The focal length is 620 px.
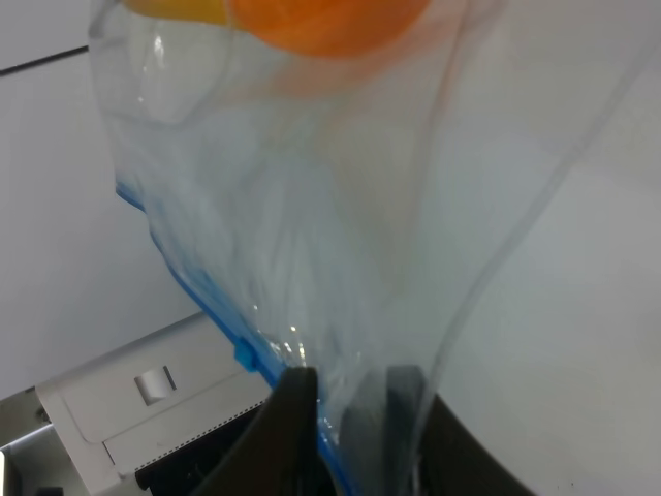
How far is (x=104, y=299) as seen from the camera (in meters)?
0.794

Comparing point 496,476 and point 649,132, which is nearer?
point 496,476

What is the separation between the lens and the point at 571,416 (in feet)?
0.831

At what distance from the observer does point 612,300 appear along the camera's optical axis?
0.206 m

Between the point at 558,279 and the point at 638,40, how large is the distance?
0.090 m

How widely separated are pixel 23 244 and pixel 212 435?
691 mm

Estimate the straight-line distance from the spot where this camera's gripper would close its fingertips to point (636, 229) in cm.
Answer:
11.4

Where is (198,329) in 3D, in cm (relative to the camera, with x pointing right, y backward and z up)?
(-25.0, -120.5, -14.9)

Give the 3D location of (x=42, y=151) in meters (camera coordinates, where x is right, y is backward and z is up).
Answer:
(-0.328, -0.722, 0.116)

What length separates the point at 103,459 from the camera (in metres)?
1.212

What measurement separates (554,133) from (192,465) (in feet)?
4.112

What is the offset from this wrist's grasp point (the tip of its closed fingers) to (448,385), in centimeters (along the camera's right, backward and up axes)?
(6.1, -21.8, -4.2)

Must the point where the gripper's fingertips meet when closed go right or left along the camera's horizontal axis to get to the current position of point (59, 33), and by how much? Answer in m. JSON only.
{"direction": "left", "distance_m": 0.304}

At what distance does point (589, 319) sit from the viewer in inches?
8.70

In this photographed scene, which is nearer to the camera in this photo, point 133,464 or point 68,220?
point 68,220

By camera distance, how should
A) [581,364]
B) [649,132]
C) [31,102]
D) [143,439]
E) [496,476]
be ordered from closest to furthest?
1. [496,476]
2. [649,132]
3. [581,364]
4. [31,102]
5. [143,439]

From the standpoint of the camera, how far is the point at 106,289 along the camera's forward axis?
0.792 meters

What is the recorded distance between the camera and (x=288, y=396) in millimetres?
102

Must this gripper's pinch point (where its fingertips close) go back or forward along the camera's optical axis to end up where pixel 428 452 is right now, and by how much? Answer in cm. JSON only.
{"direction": "back", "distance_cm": 3.4}

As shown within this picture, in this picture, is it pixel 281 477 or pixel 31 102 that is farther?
pixel 31 102

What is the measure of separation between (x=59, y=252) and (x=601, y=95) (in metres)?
0.705

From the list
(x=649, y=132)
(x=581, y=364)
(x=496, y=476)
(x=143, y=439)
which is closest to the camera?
(x=496, y=476)

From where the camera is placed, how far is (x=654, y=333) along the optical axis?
0.641 ft

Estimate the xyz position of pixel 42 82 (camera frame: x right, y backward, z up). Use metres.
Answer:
(-0.320, -0.705, 0.190)

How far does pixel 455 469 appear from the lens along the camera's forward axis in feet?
0.268

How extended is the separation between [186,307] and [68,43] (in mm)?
351

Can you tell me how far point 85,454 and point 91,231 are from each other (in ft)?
2.024
